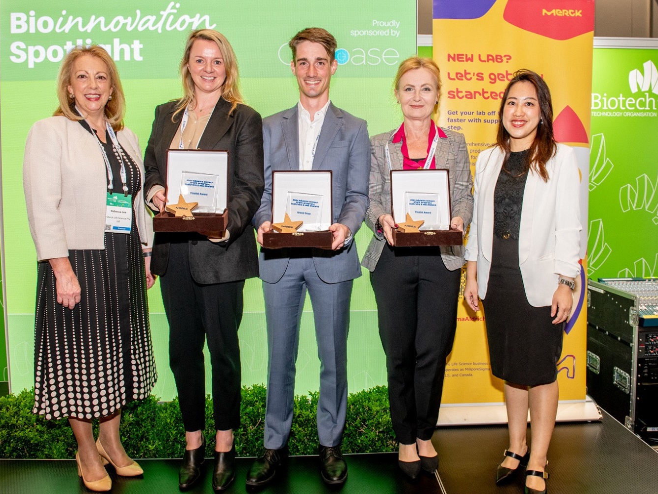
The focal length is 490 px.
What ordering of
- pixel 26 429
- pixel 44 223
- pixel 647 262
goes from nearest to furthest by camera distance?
1. pixel 44 223
2. pixel 26 429
3. pixel 647 262

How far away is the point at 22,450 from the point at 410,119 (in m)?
2.77

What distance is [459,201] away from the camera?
2.39 m

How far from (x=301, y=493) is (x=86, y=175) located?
69.2 inches

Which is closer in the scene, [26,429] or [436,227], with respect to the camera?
[436,227]

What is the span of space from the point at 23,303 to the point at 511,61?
10.8 feet

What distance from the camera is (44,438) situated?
105 inches

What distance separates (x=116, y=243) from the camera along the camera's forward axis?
7.20 feet

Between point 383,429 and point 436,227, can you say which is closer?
point 436,227

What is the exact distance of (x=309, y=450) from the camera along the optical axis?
272cm

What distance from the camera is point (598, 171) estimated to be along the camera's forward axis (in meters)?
4.47

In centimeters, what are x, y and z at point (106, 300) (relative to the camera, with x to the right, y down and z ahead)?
(-99, 24, 216)

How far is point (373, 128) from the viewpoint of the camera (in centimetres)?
296

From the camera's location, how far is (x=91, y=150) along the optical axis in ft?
7.01

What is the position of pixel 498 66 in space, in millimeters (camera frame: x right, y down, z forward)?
(1022, -1088, 2988)

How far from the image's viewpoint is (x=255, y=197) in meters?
2.20

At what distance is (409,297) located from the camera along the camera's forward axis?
7.55 feet

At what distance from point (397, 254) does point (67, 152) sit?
1532 millimetres

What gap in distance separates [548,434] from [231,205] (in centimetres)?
181

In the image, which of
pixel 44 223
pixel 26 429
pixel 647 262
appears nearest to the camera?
pixel 44 223

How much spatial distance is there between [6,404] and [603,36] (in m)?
5.64

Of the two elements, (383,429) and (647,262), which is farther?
(647,262)

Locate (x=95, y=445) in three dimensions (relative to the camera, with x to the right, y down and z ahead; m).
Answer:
(-1.13, 0.96, 2.32)
